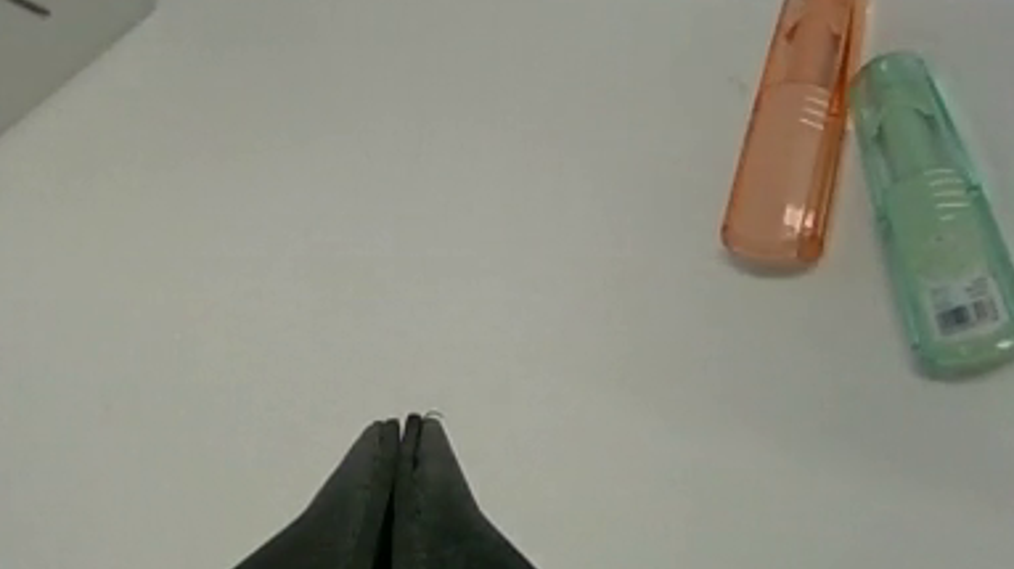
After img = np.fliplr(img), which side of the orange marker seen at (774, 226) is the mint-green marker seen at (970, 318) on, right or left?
left

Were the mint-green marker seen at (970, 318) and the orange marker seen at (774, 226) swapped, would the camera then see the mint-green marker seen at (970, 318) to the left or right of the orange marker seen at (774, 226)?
left

